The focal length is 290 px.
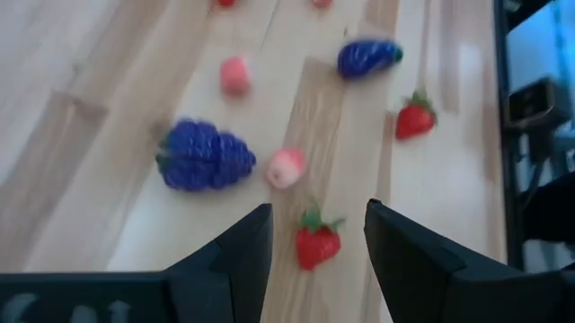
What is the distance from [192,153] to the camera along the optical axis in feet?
0.579

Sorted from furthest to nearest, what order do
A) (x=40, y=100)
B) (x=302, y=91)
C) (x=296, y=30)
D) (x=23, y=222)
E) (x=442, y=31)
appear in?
1. (x=442, y=31)
2. (x=296, y=30)
3. (x=302, y=91)
4. (x=40, y=100)
5. (x=23, y=222)

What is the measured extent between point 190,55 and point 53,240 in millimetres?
167

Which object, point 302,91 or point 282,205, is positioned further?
point 302,91

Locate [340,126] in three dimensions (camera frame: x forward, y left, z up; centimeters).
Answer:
(26.6, -4.5, 3.5)

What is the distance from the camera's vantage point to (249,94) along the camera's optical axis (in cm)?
25.0

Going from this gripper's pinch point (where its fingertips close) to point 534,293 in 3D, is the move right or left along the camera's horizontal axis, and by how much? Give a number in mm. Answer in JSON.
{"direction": "right", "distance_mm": 23}

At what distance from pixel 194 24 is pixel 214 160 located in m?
0.146

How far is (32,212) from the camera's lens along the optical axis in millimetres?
180

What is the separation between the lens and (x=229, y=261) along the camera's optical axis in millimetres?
63

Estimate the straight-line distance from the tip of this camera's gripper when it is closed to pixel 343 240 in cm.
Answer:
13.4

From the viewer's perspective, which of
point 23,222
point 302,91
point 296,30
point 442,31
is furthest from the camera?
point 442,31

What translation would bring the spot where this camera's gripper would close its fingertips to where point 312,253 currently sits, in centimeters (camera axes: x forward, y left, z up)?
(9.1, -0.5, -4.2)

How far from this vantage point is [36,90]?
0.204 m

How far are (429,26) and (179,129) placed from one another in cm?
32.3

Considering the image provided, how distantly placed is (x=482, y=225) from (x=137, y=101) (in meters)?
0.324

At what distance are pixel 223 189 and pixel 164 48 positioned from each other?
0.131m

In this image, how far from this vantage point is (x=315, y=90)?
0.271m

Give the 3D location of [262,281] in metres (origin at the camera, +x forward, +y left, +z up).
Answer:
(0.087, 0.008, -0.035)

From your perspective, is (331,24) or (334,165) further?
(331,24)

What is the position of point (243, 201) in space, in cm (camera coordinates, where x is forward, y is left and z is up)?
(22.0, 3.5, -2.8)

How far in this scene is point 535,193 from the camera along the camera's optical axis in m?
0.298

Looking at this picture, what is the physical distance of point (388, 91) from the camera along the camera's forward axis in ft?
0.970

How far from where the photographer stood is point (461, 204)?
0.907ft

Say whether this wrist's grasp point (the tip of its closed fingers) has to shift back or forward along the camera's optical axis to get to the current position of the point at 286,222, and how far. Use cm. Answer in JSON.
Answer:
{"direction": "forward", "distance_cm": 11.4}

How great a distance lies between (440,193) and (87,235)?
0.941ft

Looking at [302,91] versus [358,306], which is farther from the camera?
[302,91]
